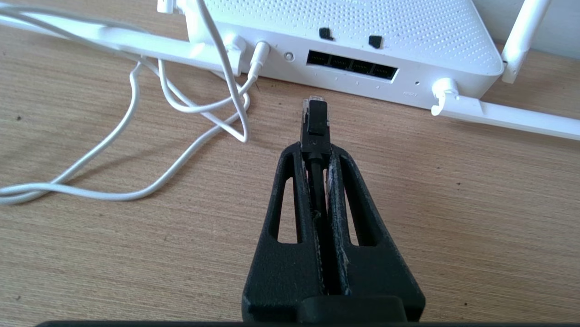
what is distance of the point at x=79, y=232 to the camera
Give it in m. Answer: 0.13 m
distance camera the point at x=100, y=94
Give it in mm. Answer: 182 mm
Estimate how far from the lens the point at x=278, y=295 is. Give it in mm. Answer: 67 mm
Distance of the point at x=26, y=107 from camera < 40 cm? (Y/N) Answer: Y
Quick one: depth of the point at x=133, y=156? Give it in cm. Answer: 16 cm
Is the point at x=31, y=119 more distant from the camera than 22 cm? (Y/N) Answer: N
